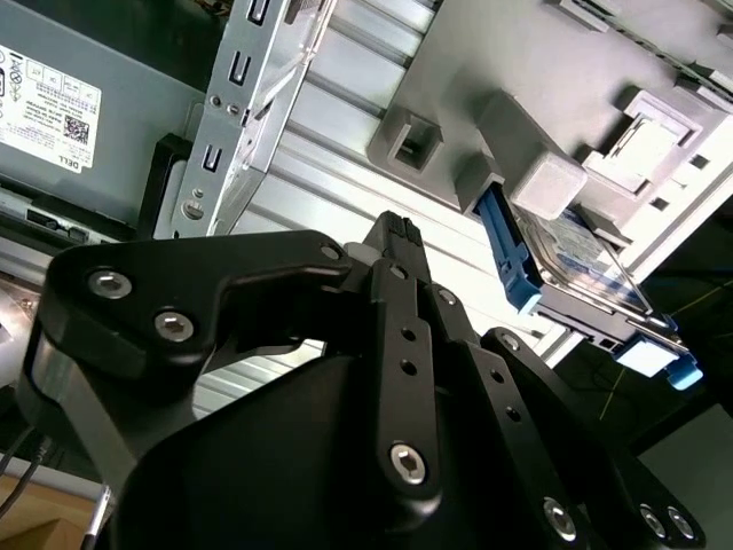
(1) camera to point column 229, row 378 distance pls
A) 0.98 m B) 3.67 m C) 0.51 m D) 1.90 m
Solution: C)
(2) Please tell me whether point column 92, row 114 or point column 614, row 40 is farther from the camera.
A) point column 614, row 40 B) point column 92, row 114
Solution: A)
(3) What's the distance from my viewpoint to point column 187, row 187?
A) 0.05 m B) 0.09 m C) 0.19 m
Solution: C)
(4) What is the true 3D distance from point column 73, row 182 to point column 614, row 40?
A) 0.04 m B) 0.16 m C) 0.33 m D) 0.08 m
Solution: C)
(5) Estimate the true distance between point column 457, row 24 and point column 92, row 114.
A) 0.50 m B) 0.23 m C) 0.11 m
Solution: B)
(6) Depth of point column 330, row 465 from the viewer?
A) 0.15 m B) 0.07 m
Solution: B)
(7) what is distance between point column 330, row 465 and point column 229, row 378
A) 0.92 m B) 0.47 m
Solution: B)
